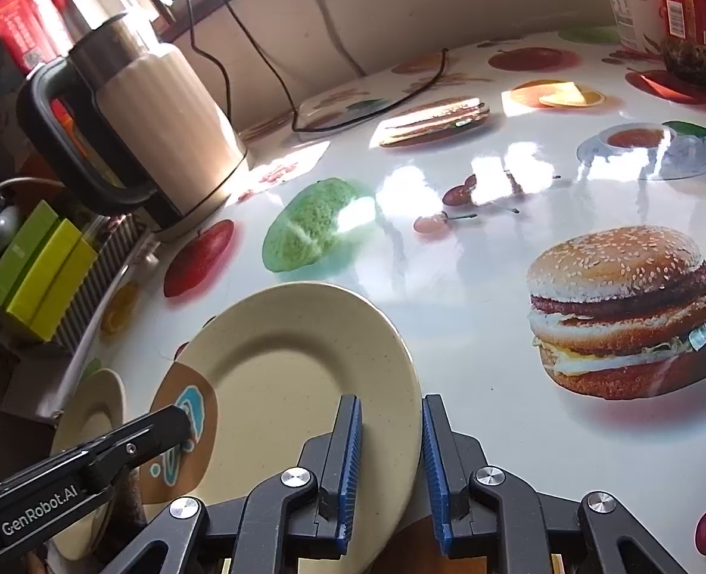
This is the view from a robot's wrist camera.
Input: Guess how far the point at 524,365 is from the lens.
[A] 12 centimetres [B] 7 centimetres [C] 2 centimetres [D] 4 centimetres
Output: [A]
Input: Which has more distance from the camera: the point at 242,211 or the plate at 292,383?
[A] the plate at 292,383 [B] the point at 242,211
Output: [B]
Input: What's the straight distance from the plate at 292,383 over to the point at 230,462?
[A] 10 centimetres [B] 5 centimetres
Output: [B]
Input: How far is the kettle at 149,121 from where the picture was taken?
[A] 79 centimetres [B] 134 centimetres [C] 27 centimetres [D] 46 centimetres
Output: [C]
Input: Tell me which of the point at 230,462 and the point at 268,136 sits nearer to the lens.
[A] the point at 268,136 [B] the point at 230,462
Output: [B]
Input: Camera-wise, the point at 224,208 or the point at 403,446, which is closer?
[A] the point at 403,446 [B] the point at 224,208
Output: [A]
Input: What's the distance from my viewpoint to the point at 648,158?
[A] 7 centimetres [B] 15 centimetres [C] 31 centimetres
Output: [B]
